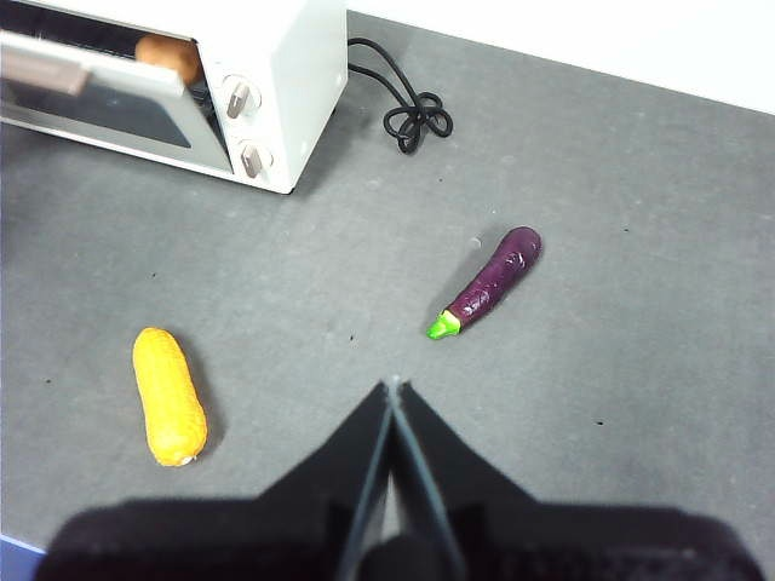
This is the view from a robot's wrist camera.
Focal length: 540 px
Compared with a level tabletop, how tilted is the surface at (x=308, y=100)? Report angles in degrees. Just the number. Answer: 89
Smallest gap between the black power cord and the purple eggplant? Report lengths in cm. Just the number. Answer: 18
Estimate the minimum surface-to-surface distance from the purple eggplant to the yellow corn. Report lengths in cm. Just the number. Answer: 21
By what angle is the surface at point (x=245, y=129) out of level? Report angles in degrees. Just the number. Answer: 89
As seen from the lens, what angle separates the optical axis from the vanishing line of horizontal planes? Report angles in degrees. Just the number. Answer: 58
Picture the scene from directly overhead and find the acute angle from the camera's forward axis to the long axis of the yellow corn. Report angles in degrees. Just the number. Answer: 29
